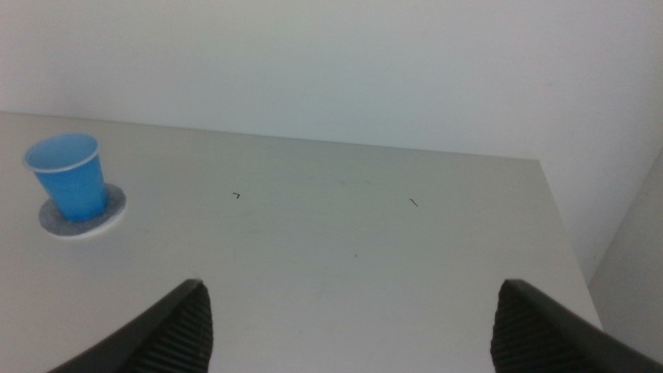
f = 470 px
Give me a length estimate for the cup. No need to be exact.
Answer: 9 cm
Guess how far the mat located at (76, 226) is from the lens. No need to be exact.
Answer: 49 cm
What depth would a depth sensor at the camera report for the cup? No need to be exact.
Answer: 46 cm
